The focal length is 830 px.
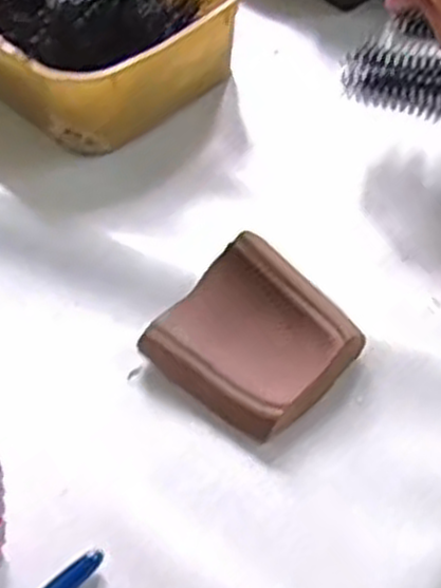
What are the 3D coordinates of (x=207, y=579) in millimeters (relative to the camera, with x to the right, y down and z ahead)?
(-5, 125, 374)

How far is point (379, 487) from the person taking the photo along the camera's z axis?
39.0 centimetres

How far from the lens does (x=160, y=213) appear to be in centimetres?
51.2

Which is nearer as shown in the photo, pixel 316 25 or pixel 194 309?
pixel 194 309

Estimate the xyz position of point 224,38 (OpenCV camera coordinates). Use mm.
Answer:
(3, -170, 543)

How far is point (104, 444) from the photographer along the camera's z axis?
0.421 m

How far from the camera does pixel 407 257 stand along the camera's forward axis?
1.588 feet

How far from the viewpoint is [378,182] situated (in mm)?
526

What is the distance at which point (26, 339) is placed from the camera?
1.522 ft

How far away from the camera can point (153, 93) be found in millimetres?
517

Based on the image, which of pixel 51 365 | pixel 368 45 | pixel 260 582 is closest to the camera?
pixel 260 582

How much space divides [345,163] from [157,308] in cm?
17.1

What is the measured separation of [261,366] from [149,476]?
0.076 meters

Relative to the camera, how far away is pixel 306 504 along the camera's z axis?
1.281 ft

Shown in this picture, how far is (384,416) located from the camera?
41.2 centimetres

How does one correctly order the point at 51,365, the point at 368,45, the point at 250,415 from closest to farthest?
the point at 250,415
the point at 51,365
the point at 368,45

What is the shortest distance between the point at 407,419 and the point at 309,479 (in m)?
0.058

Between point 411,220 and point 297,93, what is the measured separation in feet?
0.467

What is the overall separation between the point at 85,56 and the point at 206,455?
256mm

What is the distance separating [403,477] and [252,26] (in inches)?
14.81

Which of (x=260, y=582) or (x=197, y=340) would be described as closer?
(x=260, y=582)

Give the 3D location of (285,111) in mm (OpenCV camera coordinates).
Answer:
(46, -129, 577)

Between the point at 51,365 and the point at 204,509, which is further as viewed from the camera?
the point at 51,365
